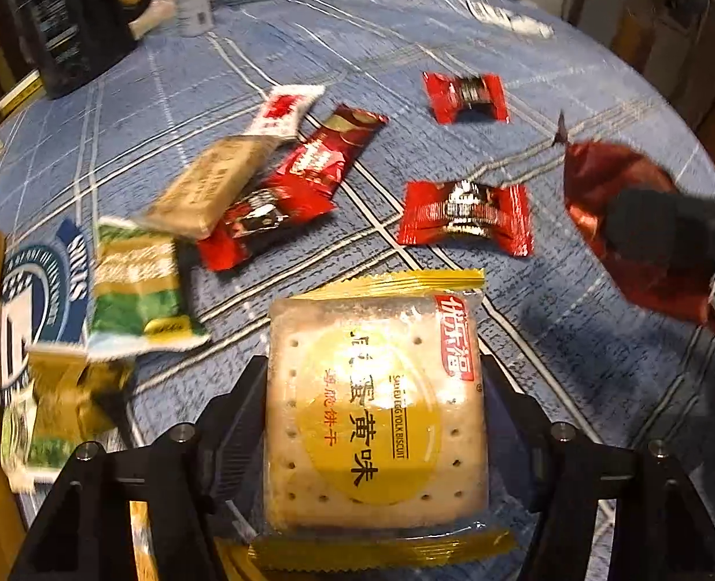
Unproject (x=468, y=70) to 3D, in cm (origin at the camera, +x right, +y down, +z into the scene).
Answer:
(9.4, -18.7, 25.1)

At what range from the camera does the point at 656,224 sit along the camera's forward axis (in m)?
0.061

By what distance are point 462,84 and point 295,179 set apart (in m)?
0.127

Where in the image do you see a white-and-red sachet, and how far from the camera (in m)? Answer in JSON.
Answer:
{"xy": [286, 110], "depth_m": 0.197}

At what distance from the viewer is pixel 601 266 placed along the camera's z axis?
0.153 metres

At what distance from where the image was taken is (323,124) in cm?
18.9

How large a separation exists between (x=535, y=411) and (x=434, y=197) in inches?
4.33

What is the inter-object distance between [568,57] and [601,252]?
384mm

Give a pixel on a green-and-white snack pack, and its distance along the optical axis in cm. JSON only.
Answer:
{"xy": [138, 288], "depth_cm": 12.3}

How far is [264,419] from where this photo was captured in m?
0.101

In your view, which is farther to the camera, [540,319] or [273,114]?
[273,114]

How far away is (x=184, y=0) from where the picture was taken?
0.280 m

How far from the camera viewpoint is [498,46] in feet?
0.940

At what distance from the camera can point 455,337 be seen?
10.5 cm

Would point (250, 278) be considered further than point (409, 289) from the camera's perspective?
Yes

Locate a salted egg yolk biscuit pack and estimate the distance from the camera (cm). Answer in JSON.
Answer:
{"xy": [376, 412], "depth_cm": 9.6}

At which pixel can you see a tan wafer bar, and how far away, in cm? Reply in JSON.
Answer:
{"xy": [210, 187], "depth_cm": 15.0}

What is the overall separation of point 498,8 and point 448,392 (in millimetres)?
539

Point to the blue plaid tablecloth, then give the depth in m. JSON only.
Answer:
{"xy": [592, 381], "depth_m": 0.125}

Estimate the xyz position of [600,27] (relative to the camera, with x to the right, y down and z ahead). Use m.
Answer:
(0.685, -0.732, 0.617)

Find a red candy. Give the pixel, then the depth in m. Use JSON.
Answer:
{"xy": [466, 217], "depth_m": 0.153}

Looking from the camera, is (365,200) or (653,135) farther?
(653,135)

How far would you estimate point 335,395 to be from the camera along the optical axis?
0.099 metres
